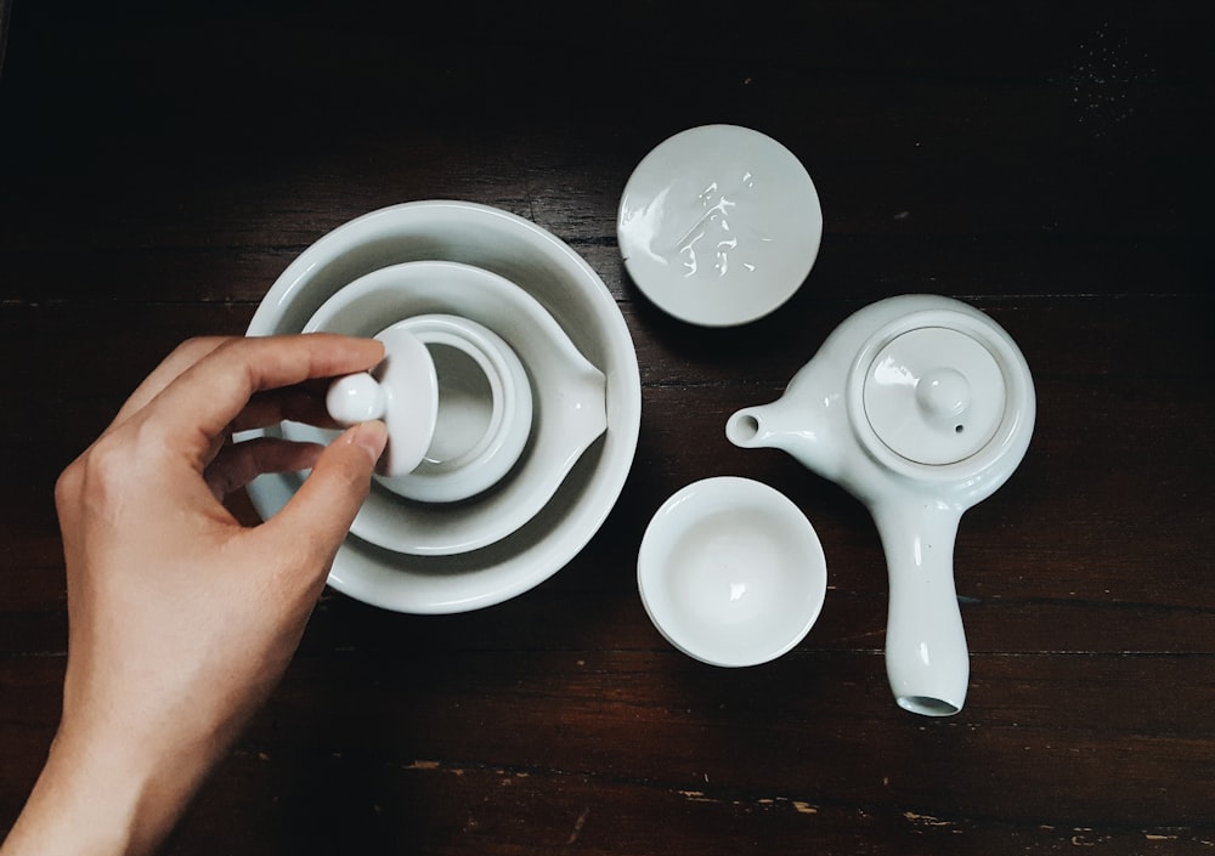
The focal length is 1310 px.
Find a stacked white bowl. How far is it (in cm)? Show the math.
Location: (558, 375)
Edge pixels: (441, 200), (507, 597)
Span in pixels = sqrt((507 - 441)**2 + (597 - 200)**2) = 402 px
Real span ~ 14.3 cm
Distance from the camera = focal length * real span / span in pixels = 1310 * 14.3 / 402 = 46.6 cm
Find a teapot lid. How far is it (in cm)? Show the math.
Location: (393, 400)
Edge pixels: (390, 327), (396, 475)
Span in pixels = sqrt((396 - 390)**2 + (475 - 327)**2) = 148 px
Real span ~ 4.7 cm
Distance from the camera = focal length * real span / span in pixels = 1310 * 4.7 / 148 = 41.6 cm
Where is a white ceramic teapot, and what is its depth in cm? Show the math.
Location: (911, 459)
Edge pixels: (897, 299), (930, 714)
Span in pixels = sqrt((930 - 897)**2 + (714 - 299)**2) = 416 px
Real span ~ 14.1 cm
Distance from the camera = focal length * real span / span in pixels = 1310 * 14.1 / 416 = 44.4 cm
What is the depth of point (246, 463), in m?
0.450
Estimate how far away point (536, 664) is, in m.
0.512
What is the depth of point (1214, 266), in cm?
52.3
